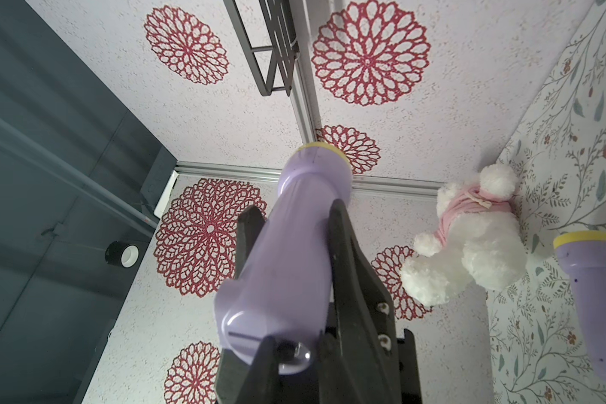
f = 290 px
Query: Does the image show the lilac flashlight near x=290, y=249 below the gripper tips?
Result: No.
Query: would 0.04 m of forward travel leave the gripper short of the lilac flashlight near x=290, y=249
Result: No
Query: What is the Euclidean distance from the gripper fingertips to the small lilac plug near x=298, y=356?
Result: 0.5 cm away.
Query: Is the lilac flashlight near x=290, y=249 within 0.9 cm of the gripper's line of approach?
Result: No
